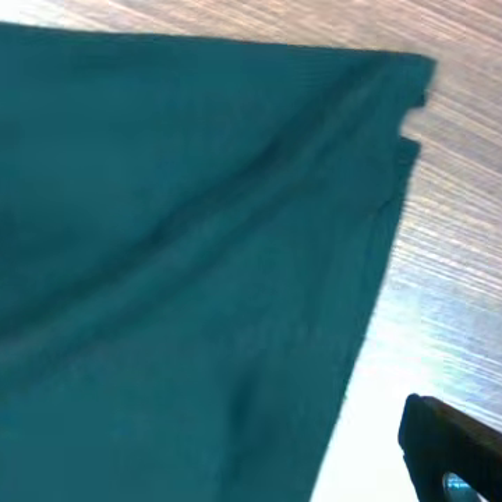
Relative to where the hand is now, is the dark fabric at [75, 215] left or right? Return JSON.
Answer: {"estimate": "left"}
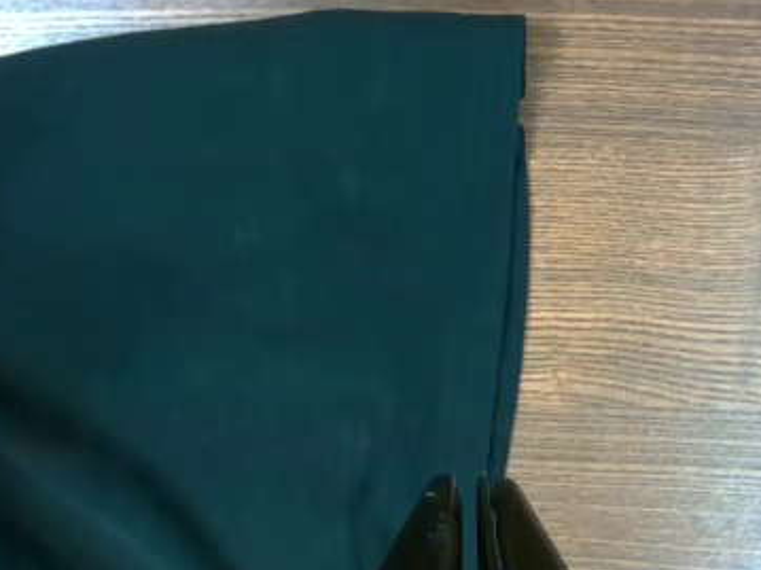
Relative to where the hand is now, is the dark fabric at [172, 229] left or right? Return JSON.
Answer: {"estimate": "left"}
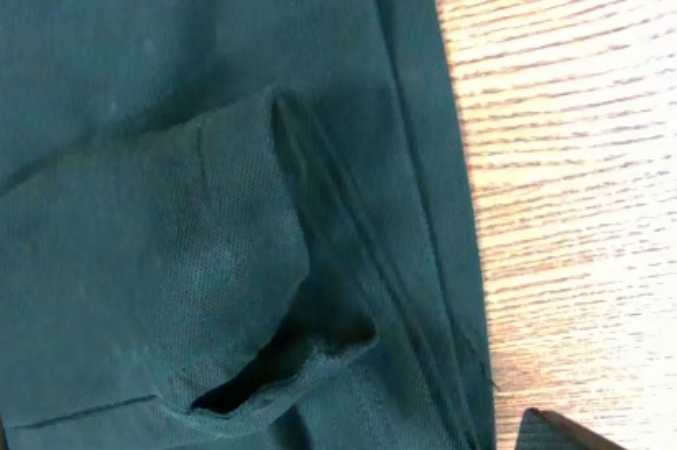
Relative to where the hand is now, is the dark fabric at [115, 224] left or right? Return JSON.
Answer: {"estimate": "left"}
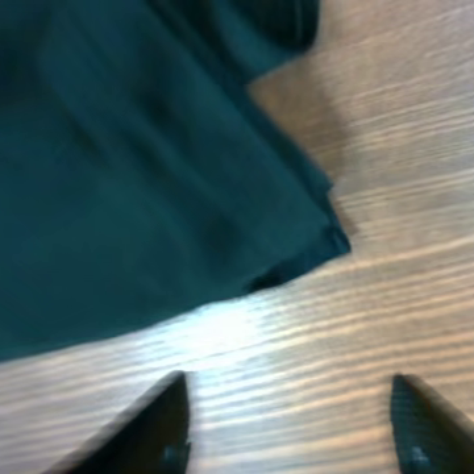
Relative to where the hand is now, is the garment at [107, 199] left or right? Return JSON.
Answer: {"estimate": "left"}
